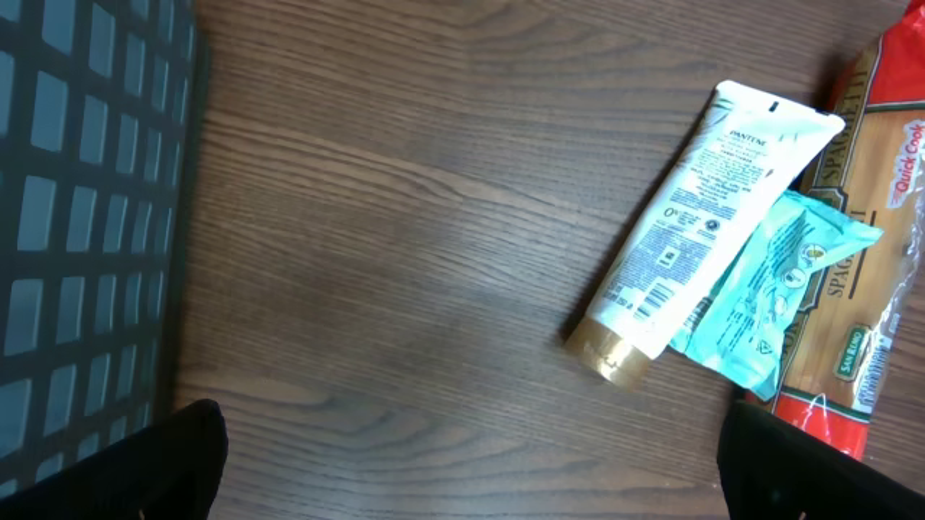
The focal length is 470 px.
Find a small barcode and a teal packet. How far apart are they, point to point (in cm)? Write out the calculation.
Small barcode: at (659, 293), depth ≈ 27.2 cm
Teal packet: at (807, 236), depth ≈ 27.8 cm
Difference in the image plane ≈ 9.8 cm
Depth difference = 27.8 - 27.2 = 0.6 cm
Total distance = √(difference in the image plane² + depth difference²) = √(9.8² + 0.6²) = 9.8 cm
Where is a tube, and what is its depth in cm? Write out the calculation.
Pixel: (762, 135)
Opposite edges: (579, 357), (785, 100)
Span in the image = √((785 - 579)² + (357 - 100)²) = 329 px
Physical span ≈ 20.8 cm
Depth = focal length · physical span / span in the image = 470 · 20.8 / 329 = 29.7 cm
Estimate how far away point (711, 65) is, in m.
0.320
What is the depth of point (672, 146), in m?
0.318
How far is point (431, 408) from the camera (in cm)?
31.1
